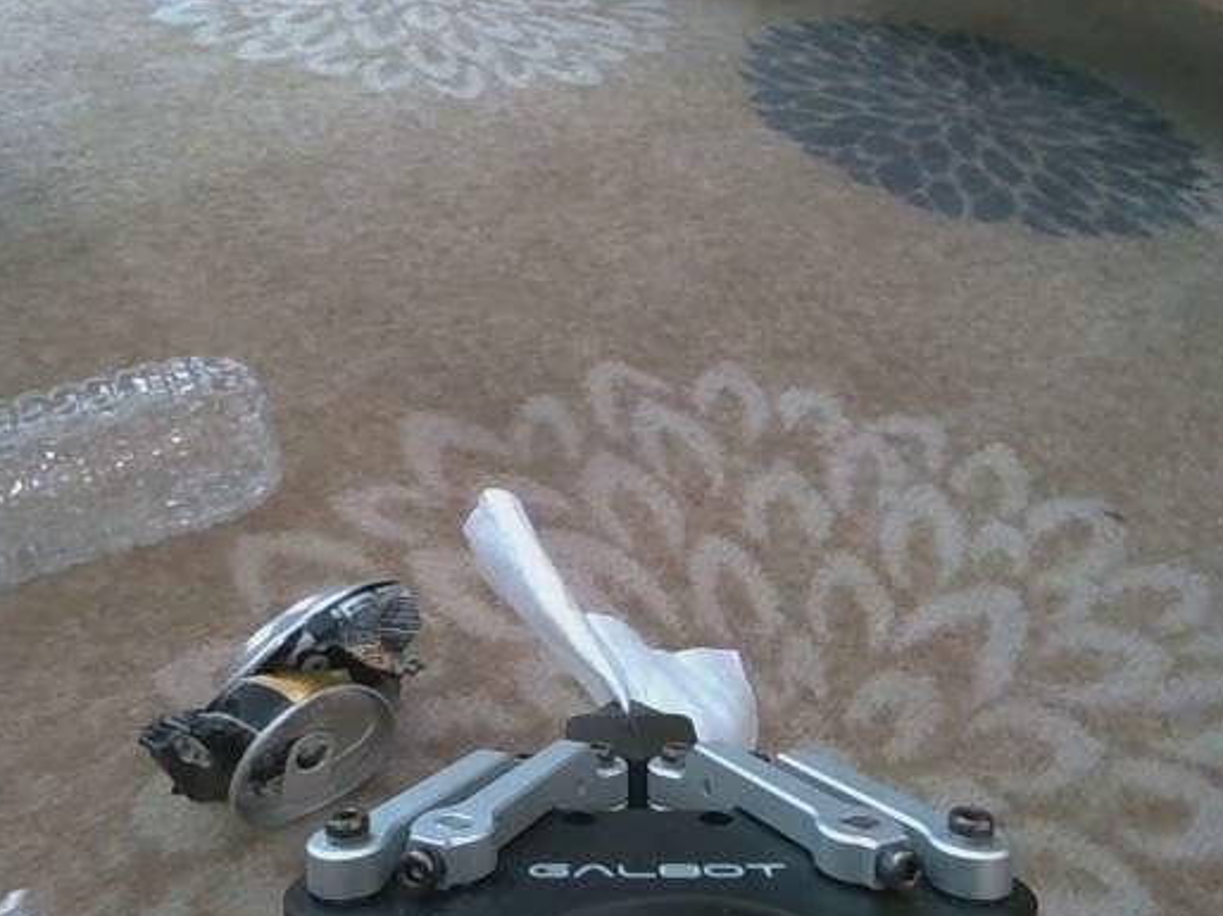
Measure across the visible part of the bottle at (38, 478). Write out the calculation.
Real size ≈ 6.0 cm
Edges: (20, 399), (60, 568)
Size in the image = √((60 - 20)² + (568 - 399)²) = 174 px
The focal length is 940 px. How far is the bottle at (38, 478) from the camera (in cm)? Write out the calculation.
Distance from the camera = focal length · real size / size in the image = 940 · 6.0 / 174 = 32.4 cm
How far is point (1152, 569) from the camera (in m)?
0.41
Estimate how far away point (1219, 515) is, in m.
0.43
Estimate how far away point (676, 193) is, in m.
0.58
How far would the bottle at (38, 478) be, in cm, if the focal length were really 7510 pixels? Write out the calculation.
Distance from the camera = focal length · real size / size in the image = 7510 · 6.0 / 174 = 259.0 cm
